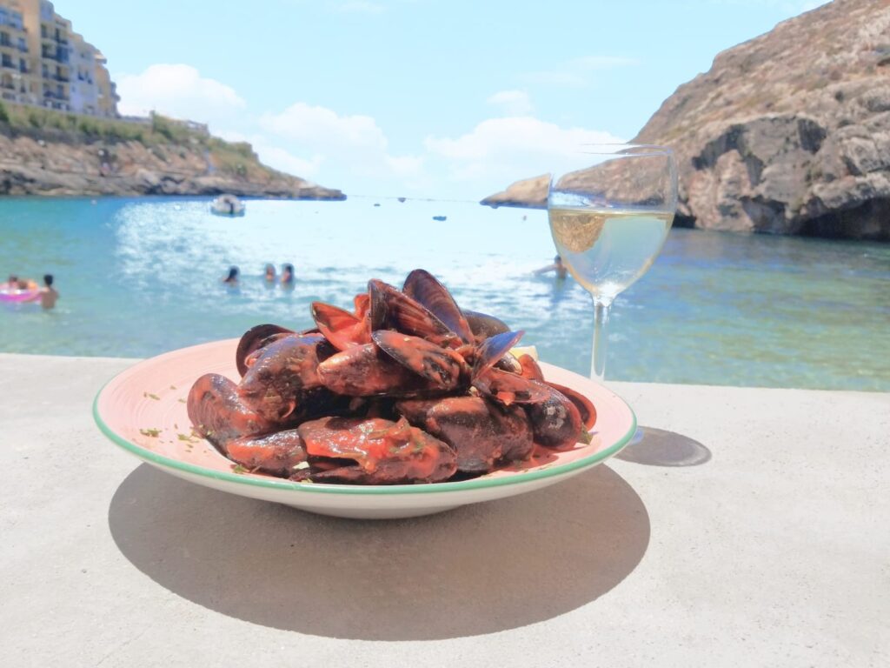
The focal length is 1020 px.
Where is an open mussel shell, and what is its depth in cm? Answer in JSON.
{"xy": [403, 313], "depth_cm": 52.7}
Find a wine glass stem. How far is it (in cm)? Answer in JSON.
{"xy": [599, 339], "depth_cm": 65.0}
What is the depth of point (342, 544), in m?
0.491
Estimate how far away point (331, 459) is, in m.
0.460
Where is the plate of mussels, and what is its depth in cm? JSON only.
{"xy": [368, 407], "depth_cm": 50.0}
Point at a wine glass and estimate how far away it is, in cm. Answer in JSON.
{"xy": [612, 221], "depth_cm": 63.9}
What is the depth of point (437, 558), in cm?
48.3
